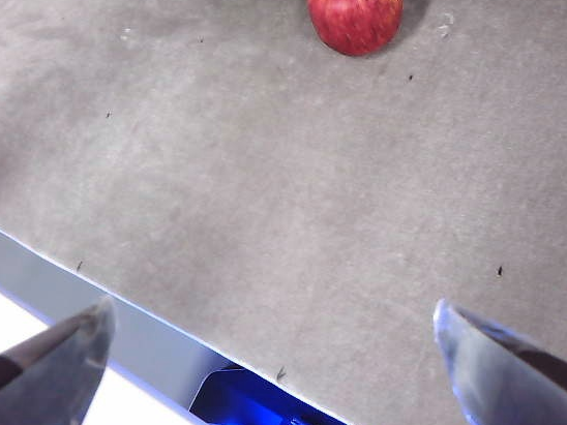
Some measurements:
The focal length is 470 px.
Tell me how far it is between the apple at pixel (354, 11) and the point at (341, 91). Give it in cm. 6.5
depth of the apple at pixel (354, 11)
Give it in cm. 34.3
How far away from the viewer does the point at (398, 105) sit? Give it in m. 0.368
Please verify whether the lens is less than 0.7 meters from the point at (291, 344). Yes.
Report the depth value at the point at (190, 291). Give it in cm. 37.7
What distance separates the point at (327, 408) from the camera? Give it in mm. 310
